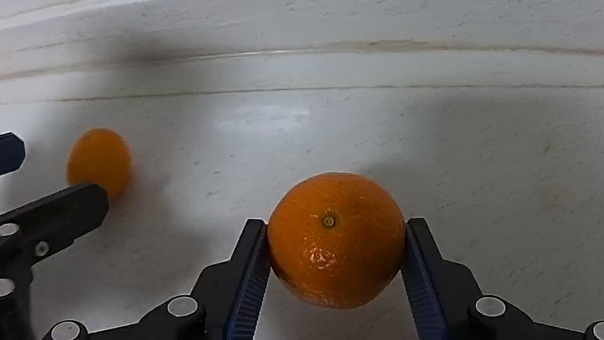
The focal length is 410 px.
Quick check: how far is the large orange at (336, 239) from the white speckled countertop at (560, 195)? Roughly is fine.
around 12 cm

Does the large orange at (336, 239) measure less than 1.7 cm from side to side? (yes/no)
no

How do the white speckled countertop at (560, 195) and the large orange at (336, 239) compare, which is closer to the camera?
the large orange

